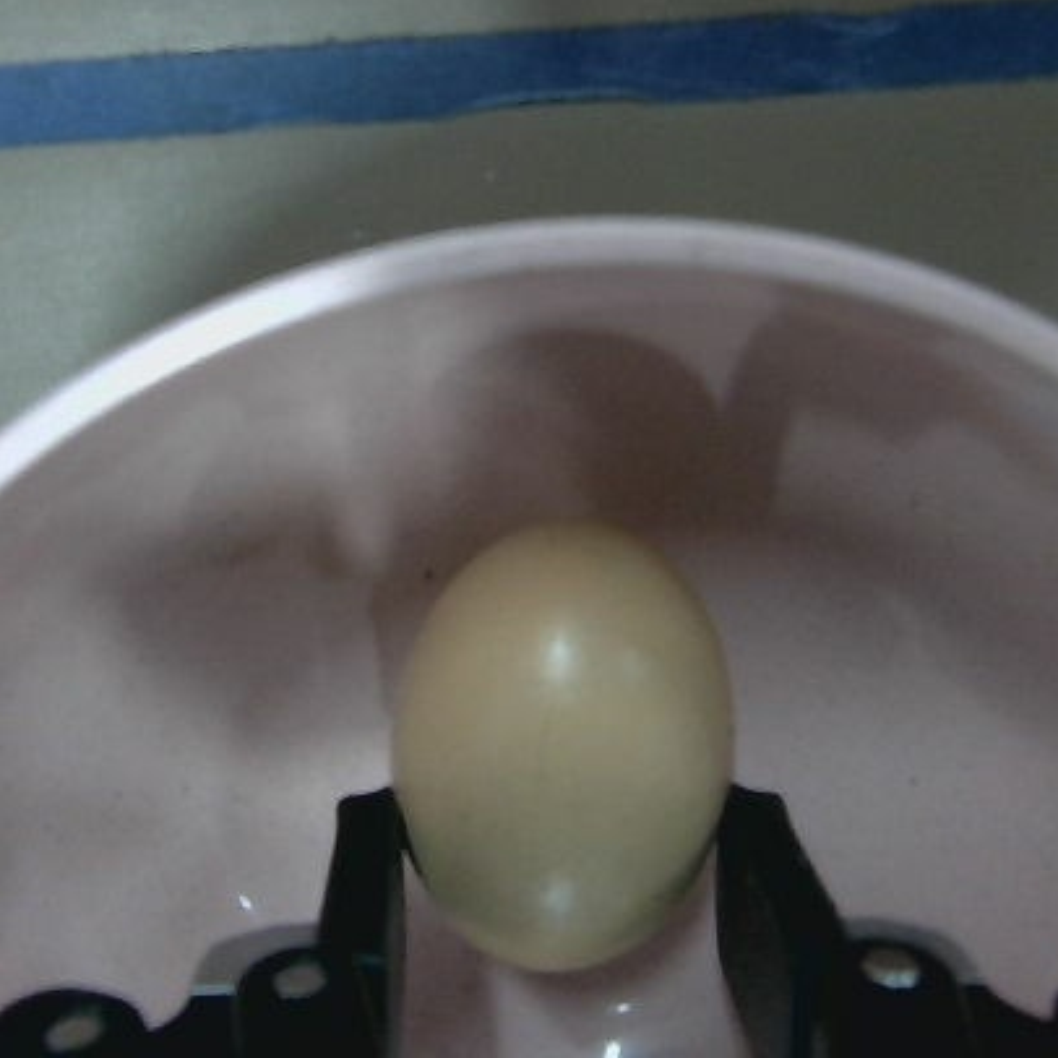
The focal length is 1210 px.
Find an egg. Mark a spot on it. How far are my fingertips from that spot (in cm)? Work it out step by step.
Where the fingertips would meet: pixel (556, 870), depth ≈ 16.0 cm
Egg: pixel (564, 720), depth ≈ 12.7 cm
Forward = object depth - fingertip depth = 12.7 - 16.0 = -3.3 cm
Right of the fingertips ≈ -0.2 cm
Down from the fingertips ≈ -2.8 cm
Distance = sqrt(forward^2 + right^2 + down^2) = sqrt((-3.3)^2 + (-0.2)^2 + (-2.8)^2) = 4.3 cm
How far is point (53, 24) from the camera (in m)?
0.147
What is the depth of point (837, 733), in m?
0.166
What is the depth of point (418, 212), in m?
0.156
